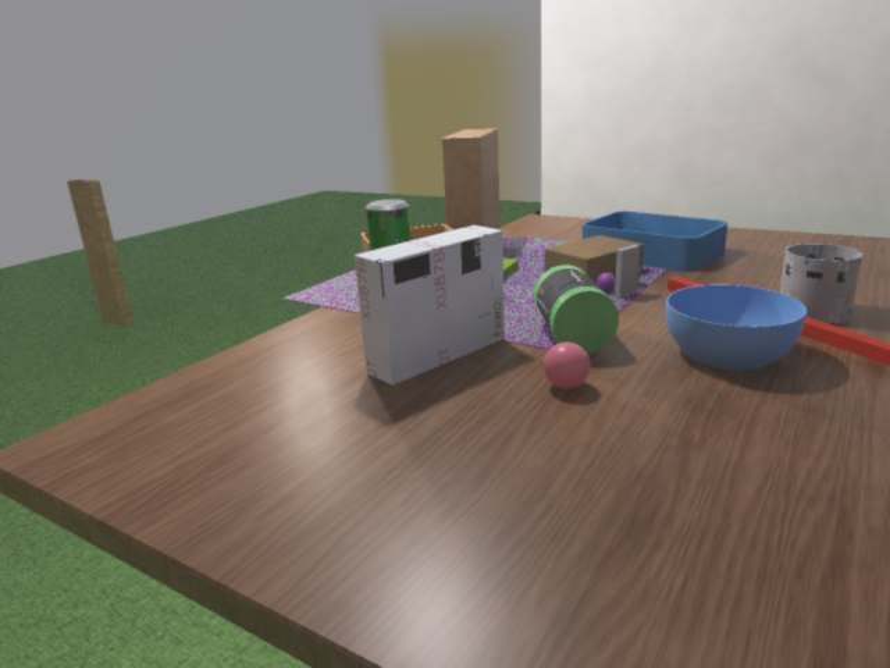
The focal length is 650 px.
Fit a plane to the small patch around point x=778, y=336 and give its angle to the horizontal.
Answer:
85°
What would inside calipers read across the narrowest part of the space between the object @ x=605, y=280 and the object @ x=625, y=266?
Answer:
1.2 centimeters
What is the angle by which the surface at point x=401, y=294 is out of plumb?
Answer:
0°
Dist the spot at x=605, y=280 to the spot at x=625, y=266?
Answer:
3.6 centimeters
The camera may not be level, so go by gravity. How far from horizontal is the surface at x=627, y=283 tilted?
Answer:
90°
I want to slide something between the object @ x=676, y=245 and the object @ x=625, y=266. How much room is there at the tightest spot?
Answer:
12.2 centimeters
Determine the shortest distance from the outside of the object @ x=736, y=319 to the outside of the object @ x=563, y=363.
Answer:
10.1 centimeters
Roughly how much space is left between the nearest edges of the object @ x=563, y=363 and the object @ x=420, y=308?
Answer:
10.1 centimeters
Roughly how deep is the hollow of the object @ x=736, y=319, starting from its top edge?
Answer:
5.1 centimeters
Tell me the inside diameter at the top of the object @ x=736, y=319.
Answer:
12.4 centimeters
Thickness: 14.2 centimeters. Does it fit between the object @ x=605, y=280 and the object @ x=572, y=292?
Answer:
No
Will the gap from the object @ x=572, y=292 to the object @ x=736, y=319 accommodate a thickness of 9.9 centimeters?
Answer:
No
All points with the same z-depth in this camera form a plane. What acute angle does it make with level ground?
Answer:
69°
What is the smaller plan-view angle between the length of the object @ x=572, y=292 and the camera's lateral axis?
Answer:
86°
